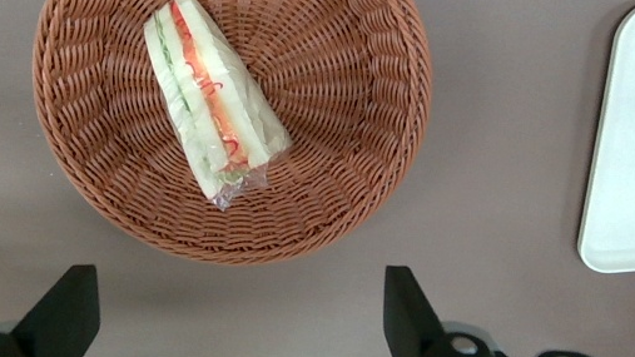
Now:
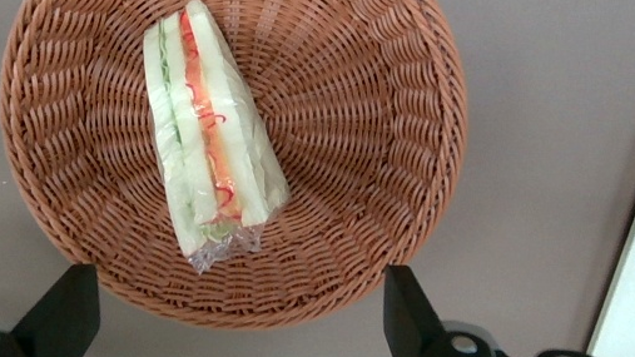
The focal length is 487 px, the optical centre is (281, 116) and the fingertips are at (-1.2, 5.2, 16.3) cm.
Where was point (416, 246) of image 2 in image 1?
[405, 166]
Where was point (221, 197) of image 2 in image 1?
[229, 148]
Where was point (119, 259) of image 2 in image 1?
[159, 220]
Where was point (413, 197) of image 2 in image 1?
[397, 125]
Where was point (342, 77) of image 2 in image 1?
[318, 33]
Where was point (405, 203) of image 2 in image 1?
[391, 132]
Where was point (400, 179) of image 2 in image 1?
[384, 112]
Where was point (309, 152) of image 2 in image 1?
[303, 102]
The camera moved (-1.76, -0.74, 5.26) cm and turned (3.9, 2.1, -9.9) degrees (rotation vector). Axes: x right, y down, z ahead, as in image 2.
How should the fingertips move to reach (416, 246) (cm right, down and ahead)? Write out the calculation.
In image 1: (405, 166)
Lens distortion: small
Without the rotation = (405, 166) rotated by (-3.9, -2.1, 9.9) degrees = (374, 218)
Disparity in x = 374 - 416 = -42 px
Pixels from centre = 374 - 281 = 93 px
Depth = (focal length * move right - pixels from centre * move ahead) / disparity = (487 * (-1.76) - 93 * 5.26) / (-42) = (-857.12 - 489.18) / (-42) = -1346.3 / (-42) = 32.1 cm
Right of the camera = (x - centre x) * depth / focal length = (416 - 281) * 32.1 / 487 = 8.9 cm
Down from the camera = (y - centre y) * depth / focal length = (246 - 116) * 32.1 / 487 = 8.6 cm
Offset = (right, down, depth) - fingertips = (8.9, 8.6, 32.1) - (-1.2, 5.2, 16.3) = (10.1, 3.4, 15.8) cm
Between the fingers? no
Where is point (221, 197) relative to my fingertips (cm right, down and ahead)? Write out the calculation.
In image 1: (229, 148)
Lens distortion: small
Without the rotation = (229, 148) rotated by (-3.9, -2.1, 9.9) degrees = (203, 170)
Disparity in y = 170 - 197 = -27 px
Pixels from centre = 170 - 116 = 54 px
Depth = (focal length * move down - pixels from centre * move ahead) / disparity = (487 * (-0.74) - 54 * 5.26) / (-27) = (-360.38 - 284.04) / (-27) = -644.42 / (-27) = 23.9 cm
Right of the camera = (x - centre x) * depth / focal length = (221 - 281) * 23.9 / 487 = -2.9 cm
Down from the camera = (y - centre y) * depth / focal length = (197 - 116) * 23.9 / 487 = 4.0 cm
Offset = (right, down, depth) - fingertips = (-2.9, 4.0, 23.9) - (-1.2, 5.2, 16.3) = (-1.7, -1.2, 7.6) cm
Between the fingers? no
